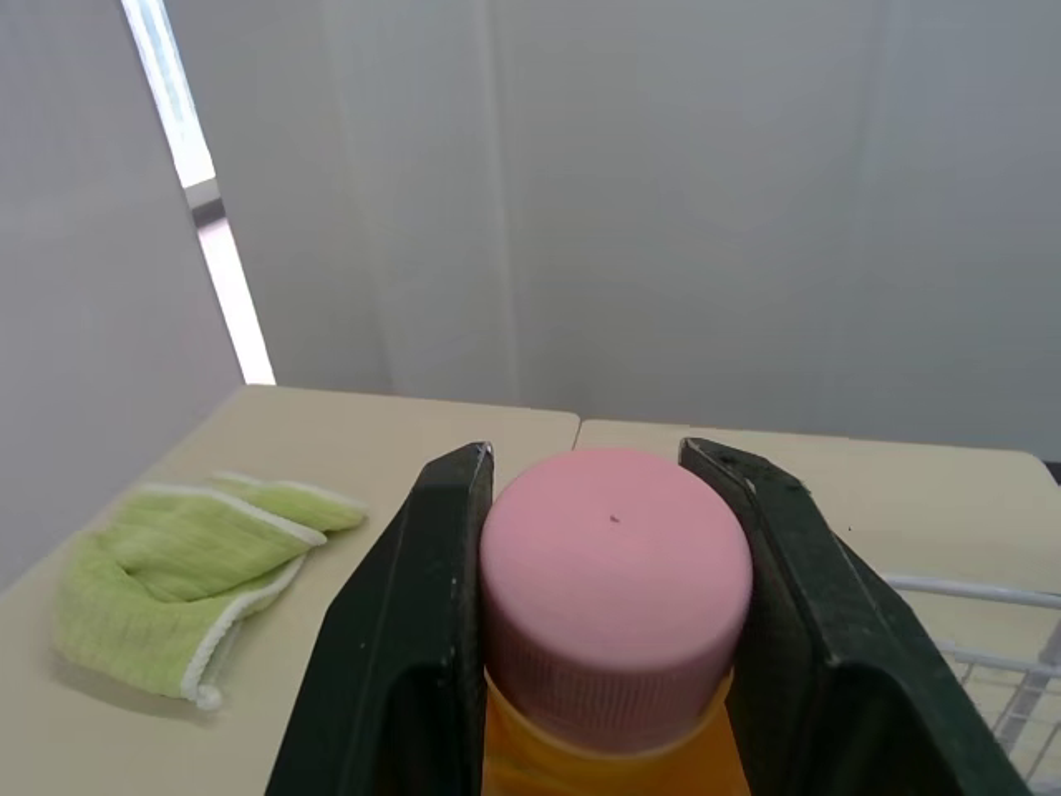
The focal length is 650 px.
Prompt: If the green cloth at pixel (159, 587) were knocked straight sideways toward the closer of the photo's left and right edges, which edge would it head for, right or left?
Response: left

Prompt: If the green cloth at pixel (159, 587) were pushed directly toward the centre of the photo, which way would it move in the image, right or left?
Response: right

